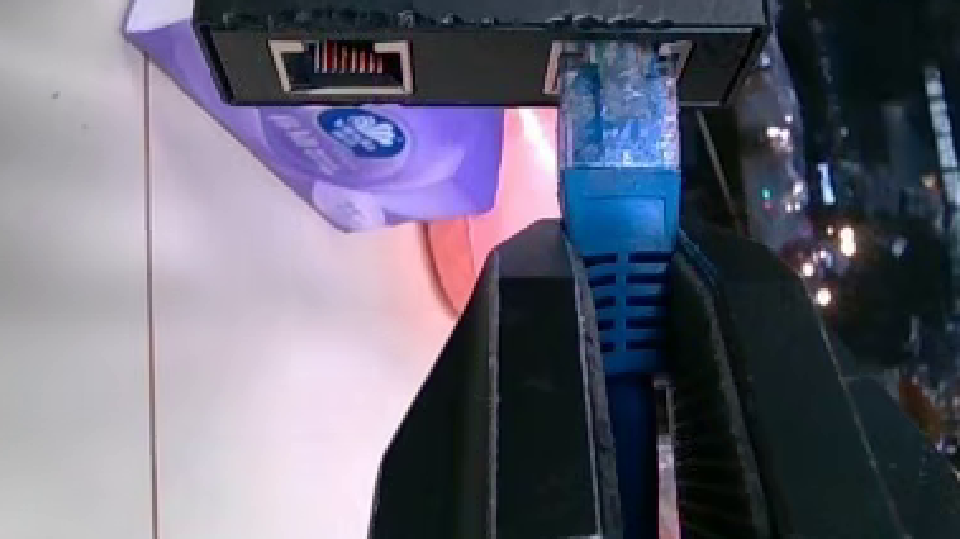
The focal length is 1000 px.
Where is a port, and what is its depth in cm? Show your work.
Pixel: (338, 64)
Edge pixels: (277, 69), (411, 69)
Size in pixels = 411 - 277 = 134 px
Actual size ≈ 1.3 cm
Distance = focal length · actual size / size in pixels = 1000 · 1.3 / 134 = 9.7 cm
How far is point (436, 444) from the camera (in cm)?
7.1
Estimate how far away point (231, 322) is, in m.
0.343
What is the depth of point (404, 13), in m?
0.093
